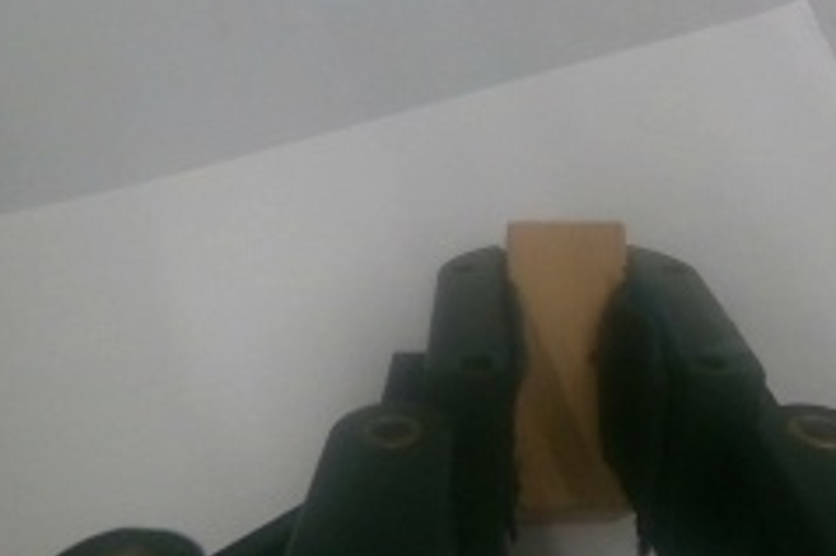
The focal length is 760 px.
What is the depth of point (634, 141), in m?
0.128
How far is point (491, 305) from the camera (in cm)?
8.9
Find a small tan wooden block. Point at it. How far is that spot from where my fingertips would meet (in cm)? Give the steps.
Where the fingertips would meet: pixel (558, 351), depth ≈ 11.2 cm
Small tan wooden block: pixel (568, 358), depth ≈ 9.5 cm
Ahead = object depth - fingertip depth = 9.5 - 11.2 = -1.7 cm
Right of the fingertips ≈ 0.0 cm
Down from the fingertips ≈ 0.0 cm
Total distance = √(ahead² + right² + down²) = √((-1.7)² + 0.0² + 0.0²) = 1.7 cm
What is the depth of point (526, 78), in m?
0.132
